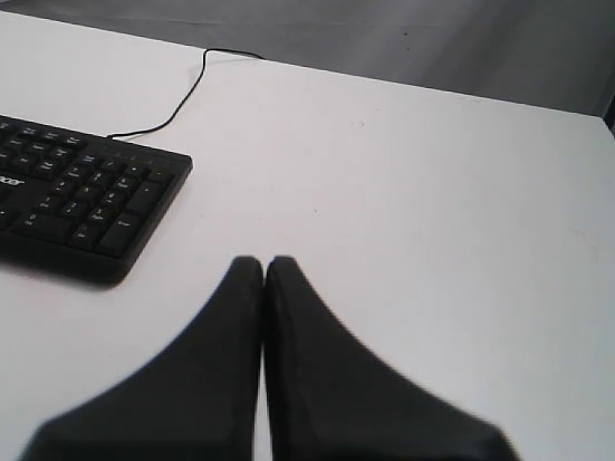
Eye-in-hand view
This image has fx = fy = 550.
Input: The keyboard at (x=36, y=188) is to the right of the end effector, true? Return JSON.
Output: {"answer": false}
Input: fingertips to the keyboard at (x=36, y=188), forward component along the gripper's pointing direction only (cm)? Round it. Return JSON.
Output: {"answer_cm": 27}
